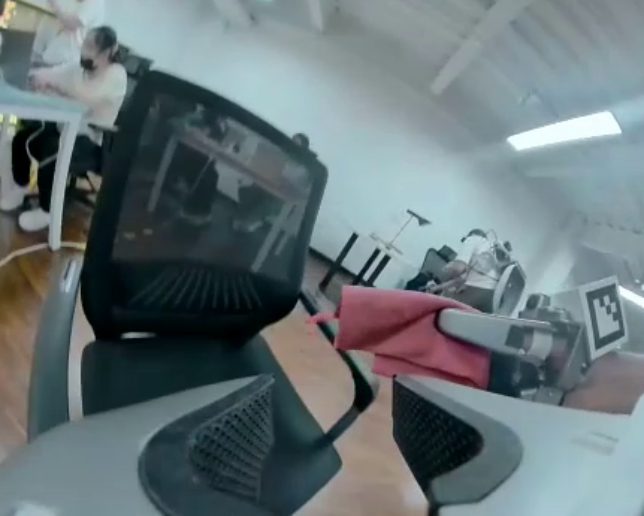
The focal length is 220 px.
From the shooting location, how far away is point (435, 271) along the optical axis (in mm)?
2734

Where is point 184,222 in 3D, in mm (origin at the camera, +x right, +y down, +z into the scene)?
(-245, -66, 370)

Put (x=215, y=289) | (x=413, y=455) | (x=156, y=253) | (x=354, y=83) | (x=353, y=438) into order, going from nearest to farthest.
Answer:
(x=413, y=455)
(x=156, y=253)
(x=215, y=289)
(x=353, y=438)
(x=354, y=83)

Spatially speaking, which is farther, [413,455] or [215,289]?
[215,289]

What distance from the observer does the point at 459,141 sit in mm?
2592

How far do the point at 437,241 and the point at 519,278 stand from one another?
60.04 inches

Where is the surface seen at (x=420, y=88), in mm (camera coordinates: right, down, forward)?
(1246, -2203, 2417)

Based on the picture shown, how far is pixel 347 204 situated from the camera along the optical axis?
9.632 feet

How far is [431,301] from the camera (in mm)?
193

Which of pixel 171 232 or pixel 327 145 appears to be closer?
pixel 171 232

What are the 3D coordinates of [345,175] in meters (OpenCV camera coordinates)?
(0.304, -1.066, 2.835)

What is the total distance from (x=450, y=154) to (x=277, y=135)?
308.5 centimetres

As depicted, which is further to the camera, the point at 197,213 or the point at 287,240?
the point at 287,240

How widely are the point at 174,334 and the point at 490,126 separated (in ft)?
12.526

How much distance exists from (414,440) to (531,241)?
4.439 metres

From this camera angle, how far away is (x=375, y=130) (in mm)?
2652

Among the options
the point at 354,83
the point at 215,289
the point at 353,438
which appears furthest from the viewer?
the point at 354,83

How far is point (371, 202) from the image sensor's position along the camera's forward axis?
291.5 centimetres

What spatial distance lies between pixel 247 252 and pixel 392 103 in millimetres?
3029

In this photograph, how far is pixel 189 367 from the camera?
16.55 inches

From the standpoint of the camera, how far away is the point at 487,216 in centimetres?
285.4

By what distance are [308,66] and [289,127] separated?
0.857m

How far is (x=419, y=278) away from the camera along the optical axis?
2.784 meters
